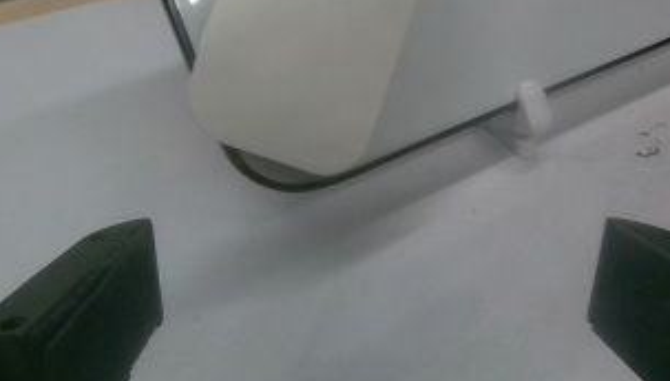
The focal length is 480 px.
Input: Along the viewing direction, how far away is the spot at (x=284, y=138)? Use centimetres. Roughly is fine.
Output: 17
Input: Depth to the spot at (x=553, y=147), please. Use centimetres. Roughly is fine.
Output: 23
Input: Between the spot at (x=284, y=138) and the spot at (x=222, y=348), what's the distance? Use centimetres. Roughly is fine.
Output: 8
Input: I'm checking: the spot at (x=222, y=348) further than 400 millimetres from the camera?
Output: no
